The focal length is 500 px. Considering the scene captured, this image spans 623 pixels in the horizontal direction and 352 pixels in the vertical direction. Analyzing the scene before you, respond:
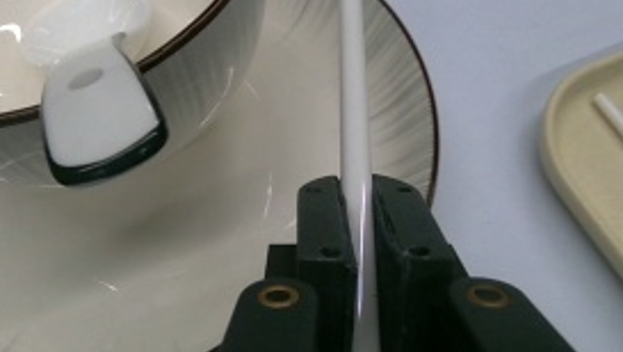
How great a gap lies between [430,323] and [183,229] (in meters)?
0.10

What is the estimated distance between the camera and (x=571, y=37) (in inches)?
7.69

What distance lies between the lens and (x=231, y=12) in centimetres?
10.9

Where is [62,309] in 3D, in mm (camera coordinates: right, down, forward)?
(-72, 38, 140)

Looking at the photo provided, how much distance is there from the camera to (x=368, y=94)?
0.16m

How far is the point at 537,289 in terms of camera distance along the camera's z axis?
0.15 m

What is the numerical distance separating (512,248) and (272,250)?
0.10 m

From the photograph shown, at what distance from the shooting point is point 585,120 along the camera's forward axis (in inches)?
6.83

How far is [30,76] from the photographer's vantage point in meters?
0.15

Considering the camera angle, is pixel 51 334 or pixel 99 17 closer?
pixel 51 334

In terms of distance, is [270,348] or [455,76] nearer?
[270,348]

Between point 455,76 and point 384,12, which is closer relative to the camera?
point 384,12

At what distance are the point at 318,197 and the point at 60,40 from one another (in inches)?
4.34

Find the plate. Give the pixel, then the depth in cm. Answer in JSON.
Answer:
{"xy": [254, 259], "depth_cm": 14.7}

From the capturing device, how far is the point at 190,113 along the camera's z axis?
0.383 ft

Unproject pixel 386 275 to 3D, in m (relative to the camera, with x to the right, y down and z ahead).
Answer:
(0.013, 0.017, 0.084)

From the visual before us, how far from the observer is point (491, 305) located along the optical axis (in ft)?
0.23
